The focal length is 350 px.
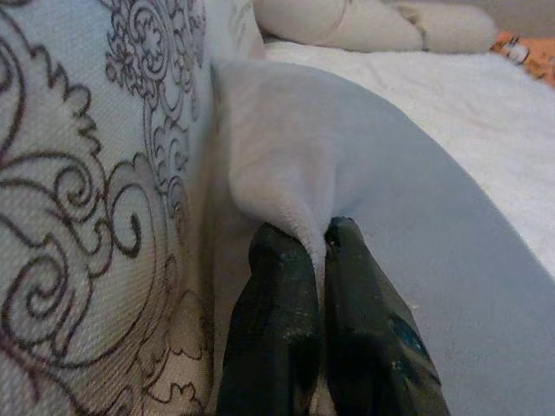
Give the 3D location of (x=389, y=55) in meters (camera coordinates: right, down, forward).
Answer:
(0.272, -0.399, 0.895)

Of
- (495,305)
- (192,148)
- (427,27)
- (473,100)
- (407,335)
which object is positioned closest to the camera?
(407,335)

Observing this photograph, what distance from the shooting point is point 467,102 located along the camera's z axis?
73.7 centimetres

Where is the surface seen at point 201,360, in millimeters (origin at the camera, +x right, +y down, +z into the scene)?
(-26, 47, 114)

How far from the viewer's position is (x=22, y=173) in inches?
2.47

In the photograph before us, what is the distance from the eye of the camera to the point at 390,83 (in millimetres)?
764

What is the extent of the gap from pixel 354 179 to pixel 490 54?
111.8cm

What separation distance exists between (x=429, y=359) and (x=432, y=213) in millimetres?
81

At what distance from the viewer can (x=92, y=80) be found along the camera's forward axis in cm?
8.2

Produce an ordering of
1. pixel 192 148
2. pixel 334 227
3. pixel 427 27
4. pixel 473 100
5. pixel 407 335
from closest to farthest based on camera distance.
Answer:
pixel 407 335
pixel 334 227
pixel 192 148
pixel 473 100
pixel 427 27

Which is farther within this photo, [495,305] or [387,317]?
[495,305]

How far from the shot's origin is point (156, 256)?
108 millimetres

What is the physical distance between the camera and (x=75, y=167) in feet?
0.241

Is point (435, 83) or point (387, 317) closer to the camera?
point (387, 317)

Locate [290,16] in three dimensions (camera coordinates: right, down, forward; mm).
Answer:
(20, -478, 852)

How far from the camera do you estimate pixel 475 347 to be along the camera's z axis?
9.7 cm

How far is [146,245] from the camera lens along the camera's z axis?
0.329 feet

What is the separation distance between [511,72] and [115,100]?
1.066m

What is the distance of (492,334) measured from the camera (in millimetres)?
100

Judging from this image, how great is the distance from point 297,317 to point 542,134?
2.575 ft

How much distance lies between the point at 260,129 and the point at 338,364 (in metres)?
0.106

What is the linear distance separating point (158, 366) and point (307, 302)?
0.204 ft

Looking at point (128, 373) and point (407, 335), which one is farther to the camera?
point (128, 373)
